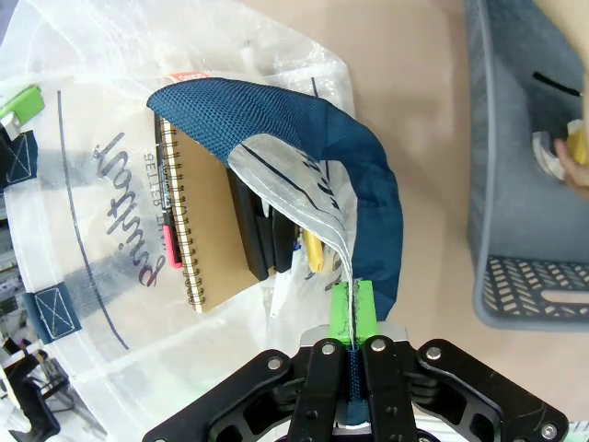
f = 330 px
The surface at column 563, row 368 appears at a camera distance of 325 mm.
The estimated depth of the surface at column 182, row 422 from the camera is 74 mm.
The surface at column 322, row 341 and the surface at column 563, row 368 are 458 mm apart.
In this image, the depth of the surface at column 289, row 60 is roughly 323 mm.
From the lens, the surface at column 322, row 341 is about 104 mm away.
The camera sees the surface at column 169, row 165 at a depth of 245 mm.
